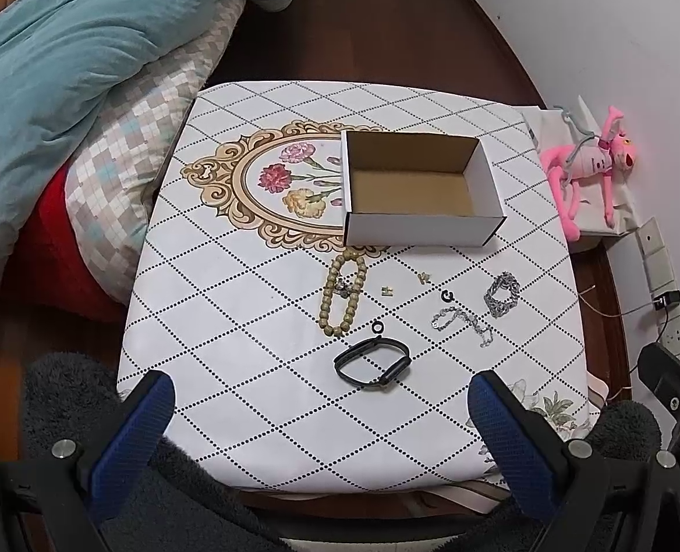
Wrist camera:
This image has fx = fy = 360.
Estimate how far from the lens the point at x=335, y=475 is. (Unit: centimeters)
It's roughly 31.8 cm from the lens.
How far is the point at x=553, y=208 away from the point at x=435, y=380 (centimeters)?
I'd say 31.7 cm.
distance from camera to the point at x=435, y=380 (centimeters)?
36.2 cm from the camera.
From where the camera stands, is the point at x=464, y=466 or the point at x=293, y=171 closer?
The point at x=464, y=466 is the nearer one.
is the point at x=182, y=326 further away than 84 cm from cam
No
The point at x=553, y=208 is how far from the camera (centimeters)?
Depth: 45.9 cm.
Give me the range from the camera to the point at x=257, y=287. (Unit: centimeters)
Roughly 39.1 cm.
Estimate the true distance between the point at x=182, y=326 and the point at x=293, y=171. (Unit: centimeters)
Close to 24.2 cm.
